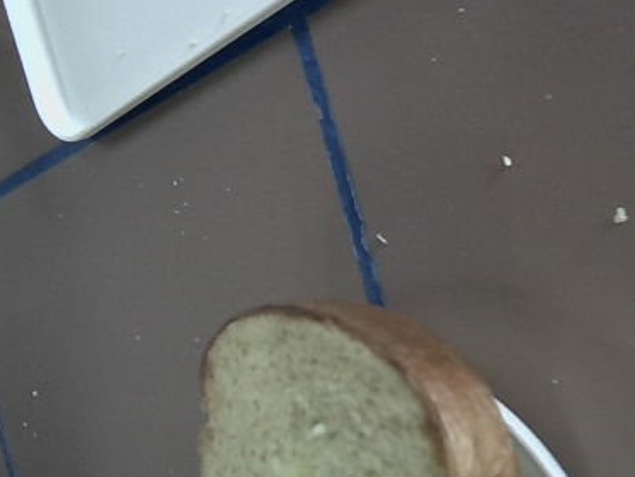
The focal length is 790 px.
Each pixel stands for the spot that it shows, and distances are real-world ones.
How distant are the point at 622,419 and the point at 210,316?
22.9 centimetres

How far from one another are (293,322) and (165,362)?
30.1 cm

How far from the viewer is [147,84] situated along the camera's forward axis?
418mm

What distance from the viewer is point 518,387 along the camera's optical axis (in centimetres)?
30.2

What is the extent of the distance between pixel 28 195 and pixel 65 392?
134mm

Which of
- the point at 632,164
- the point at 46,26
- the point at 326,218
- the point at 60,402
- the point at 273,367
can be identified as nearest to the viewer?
the point at 273,367

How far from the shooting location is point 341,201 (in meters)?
0.351

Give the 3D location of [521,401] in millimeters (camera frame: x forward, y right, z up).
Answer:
(302, 80, -64)

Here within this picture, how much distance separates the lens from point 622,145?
0.851ft

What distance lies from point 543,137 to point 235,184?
0.558 ft

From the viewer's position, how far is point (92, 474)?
21.40 inches

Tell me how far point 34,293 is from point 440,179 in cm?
34.5

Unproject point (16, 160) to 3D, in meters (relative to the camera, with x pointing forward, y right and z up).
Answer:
(0.543, -0.196, 0.050)

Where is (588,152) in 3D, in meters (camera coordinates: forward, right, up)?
(0.268, 0.094, 0.030)

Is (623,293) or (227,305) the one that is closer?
(623,293)

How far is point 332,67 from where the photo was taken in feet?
1.123

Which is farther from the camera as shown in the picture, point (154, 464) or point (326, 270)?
point (154, 464)

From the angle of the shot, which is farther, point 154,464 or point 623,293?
point 154,464

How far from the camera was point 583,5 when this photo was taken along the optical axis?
26.2 centimetres

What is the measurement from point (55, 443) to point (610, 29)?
47.3cm

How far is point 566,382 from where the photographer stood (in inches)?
11.33

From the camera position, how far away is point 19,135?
534 mm

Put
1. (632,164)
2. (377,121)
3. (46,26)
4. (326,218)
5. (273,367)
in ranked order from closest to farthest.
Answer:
(273,367)
(632,164)
(377,121)
(326,218)
(46,26)
